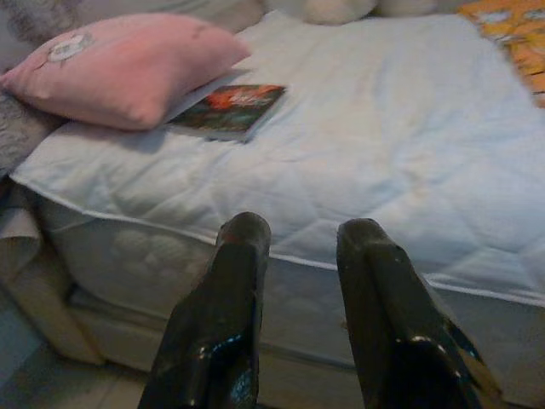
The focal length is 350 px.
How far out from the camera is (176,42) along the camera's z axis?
58.4cm

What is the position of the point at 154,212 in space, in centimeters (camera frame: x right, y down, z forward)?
(-17.0, 0.9, 48.4)

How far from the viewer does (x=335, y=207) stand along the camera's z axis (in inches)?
17.05

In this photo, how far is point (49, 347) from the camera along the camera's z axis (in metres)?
0.856

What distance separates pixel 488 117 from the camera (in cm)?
53.7

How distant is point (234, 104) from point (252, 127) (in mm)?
93

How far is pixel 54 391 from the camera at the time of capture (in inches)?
32.76

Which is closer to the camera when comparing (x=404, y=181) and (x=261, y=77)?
(x=404, y=181)

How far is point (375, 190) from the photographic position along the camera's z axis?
0.435 m

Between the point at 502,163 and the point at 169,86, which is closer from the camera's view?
the point at 502,163

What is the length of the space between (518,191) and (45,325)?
2.910 feet

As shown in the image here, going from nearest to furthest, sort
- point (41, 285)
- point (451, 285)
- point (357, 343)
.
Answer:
1. point (357, 343)
2. point (451, 285)
3. point (41, 285)

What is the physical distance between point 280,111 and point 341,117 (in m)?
0.107

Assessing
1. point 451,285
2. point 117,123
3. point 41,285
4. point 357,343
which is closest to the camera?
point 357,343

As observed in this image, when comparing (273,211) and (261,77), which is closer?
(273,211)

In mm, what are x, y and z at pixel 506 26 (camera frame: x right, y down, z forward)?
(621, -488, 952)

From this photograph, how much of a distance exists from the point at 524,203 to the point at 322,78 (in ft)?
1.519

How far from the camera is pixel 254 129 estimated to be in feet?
1.772

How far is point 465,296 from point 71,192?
536 millimetres

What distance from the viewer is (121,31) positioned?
1.860 ft

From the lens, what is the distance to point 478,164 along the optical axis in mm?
443

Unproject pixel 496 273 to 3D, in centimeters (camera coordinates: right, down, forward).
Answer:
(24.1, 7.5, 38.7)

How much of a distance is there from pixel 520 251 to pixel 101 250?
566 mm
